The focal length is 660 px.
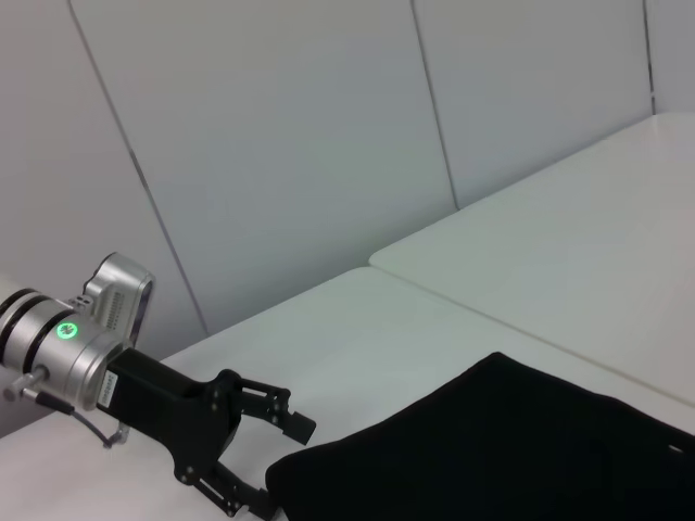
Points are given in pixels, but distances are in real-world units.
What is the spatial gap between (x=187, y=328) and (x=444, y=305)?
0.35m

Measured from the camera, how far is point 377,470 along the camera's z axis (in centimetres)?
49.2

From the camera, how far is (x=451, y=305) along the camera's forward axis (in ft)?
2.29

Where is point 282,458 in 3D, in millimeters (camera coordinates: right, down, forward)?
(-57, 158, 531)

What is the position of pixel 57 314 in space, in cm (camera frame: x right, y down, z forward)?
(-20.6, 3.6, 46.1)

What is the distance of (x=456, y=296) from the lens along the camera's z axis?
71.3 centimetres

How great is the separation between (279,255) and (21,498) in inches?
16.29

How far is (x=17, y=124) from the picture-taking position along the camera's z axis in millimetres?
721

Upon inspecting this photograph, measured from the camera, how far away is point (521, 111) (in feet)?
3.20

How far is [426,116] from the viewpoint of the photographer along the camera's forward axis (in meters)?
0.91

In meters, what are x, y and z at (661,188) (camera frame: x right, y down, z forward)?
(0.379, -0.091, 0.818)

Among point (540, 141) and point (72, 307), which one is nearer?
point (72, 307)

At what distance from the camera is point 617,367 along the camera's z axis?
1.729 feet

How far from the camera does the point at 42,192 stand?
0.75m

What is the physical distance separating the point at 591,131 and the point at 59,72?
76.1cm

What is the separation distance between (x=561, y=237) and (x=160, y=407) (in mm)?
511

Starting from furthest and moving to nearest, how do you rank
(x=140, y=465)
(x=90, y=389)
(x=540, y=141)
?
1. (x=540, y=141)
2. (x=140, y=465)
3. (x=90, y=389)

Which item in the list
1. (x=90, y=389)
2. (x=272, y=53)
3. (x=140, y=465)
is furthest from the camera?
(x=272, y=53)

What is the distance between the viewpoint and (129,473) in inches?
23.08

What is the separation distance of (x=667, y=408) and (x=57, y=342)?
0.42 meters

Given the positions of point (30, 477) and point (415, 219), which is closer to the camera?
point (30, 477)

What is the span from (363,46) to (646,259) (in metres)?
0.43

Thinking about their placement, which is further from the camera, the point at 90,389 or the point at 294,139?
the point at 294,139
